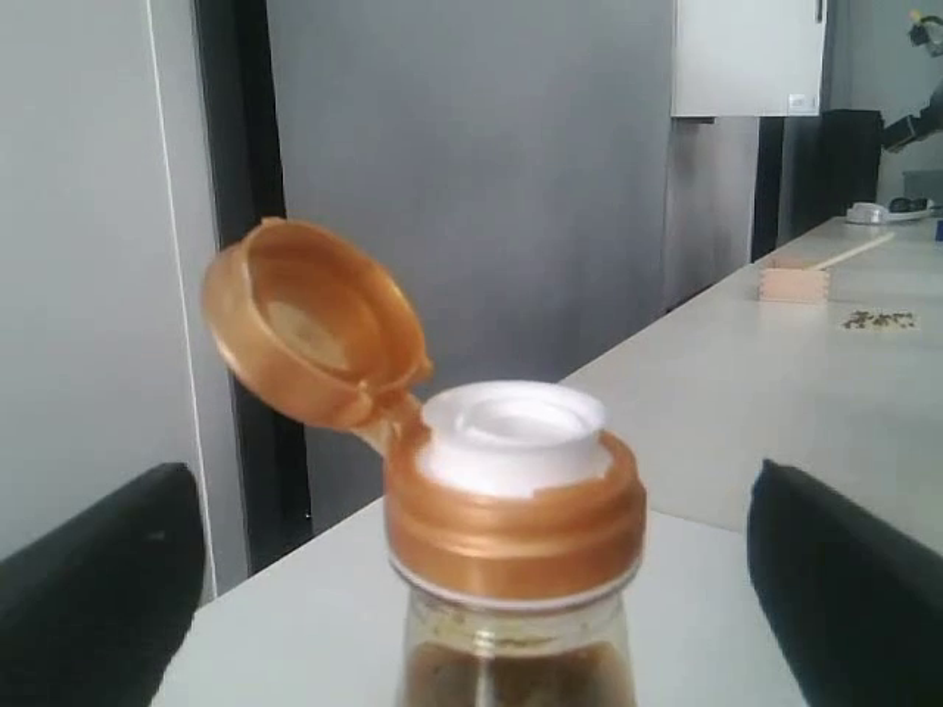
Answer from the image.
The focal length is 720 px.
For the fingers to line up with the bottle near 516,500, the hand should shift 0.5 centimetres to the right.
